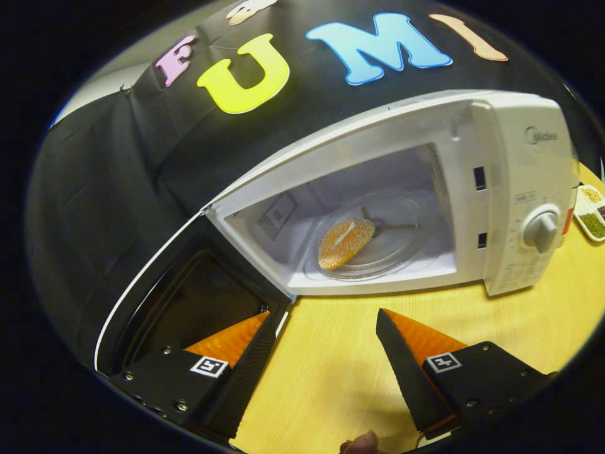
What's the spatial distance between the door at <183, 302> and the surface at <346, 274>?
approx. 22.4cm
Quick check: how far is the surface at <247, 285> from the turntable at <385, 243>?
approx. 21.6cm
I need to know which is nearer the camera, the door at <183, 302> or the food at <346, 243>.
the door
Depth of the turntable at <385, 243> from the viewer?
approx. 28.5cm
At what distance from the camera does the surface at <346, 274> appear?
approx. 27.8cm
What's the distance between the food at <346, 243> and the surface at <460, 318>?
approx. 21.1cm
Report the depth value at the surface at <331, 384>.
approx. 17.7cm
